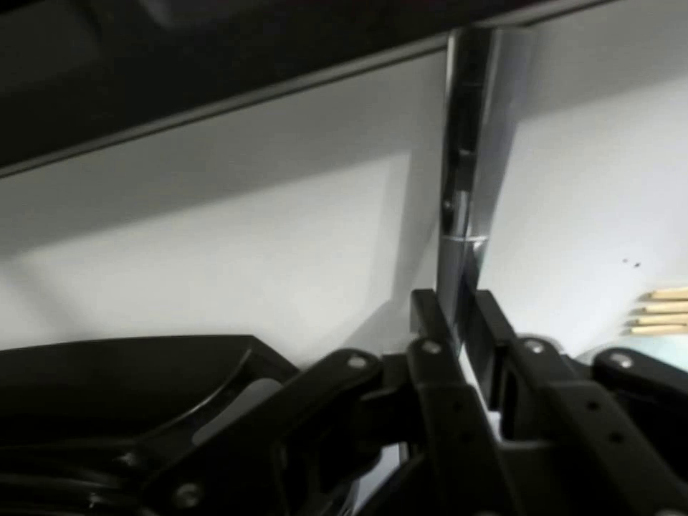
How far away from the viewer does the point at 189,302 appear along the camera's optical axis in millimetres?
191

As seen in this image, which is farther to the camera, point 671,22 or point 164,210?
point 164,210

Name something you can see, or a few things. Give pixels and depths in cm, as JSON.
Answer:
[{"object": "shiny metal utensil", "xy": [466, 144], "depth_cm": 13.2}]

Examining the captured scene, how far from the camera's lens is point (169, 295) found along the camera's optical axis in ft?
0.620

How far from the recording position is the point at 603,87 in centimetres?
13.2

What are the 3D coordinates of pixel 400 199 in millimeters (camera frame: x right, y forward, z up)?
(17, 157, 18)

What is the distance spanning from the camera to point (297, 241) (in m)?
0.170

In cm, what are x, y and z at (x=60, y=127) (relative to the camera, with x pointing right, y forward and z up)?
(-5.7, 10.7, 2.6)

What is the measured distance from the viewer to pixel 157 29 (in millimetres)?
93

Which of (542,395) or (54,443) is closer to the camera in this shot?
(542,395)

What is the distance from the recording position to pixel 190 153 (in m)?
0.150

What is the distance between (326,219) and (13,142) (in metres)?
0.083

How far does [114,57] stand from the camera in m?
0.097

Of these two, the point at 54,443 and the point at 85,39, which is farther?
the point at 54,443

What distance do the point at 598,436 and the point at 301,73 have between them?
8.3 centimetres

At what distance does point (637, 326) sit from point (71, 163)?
198 mm

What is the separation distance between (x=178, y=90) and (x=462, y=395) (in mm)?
80

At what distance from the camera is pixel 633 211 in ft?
0.515
